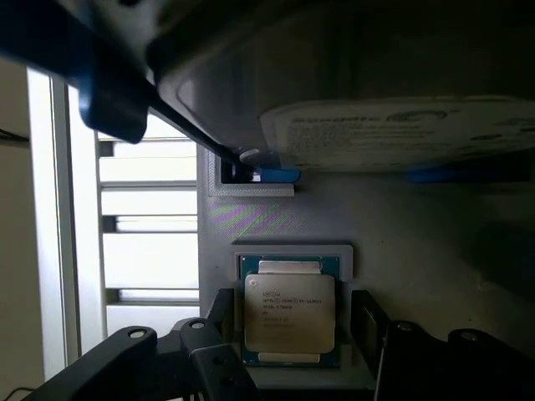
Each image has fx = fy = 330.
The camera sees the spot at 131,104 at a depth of 39 mm.
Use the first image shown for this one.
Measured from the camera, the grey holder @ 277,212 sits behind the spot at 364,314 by 34 mm.
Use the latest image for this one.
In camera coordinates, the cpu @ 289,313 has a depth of 146 mm.
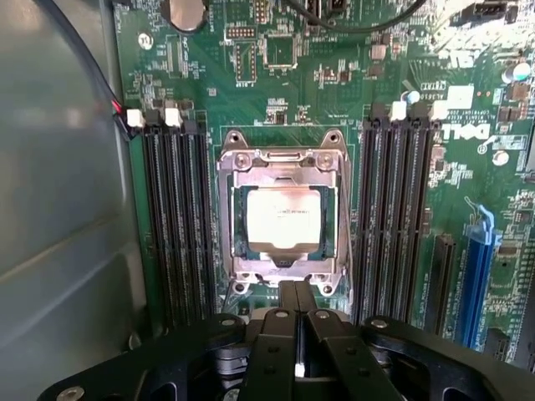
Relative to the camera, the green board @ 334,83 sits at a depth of 179 mm.
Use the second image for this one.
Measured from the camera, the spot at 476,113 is 179 mm away.
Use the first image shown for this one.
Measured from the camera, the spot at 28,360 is 443 mm away.
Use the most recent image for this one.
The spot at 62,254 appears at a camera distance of 142 mm.
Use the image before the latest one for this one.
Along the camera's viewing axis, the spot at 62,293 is 171 mm out.
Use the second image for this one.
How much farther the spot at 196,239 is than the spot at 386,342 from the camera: 111 mm.
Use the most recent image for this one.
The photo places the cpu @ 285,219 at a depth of 193 mm.
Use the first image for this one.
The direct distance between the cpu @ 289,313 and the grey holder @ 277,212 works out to 47 mm.
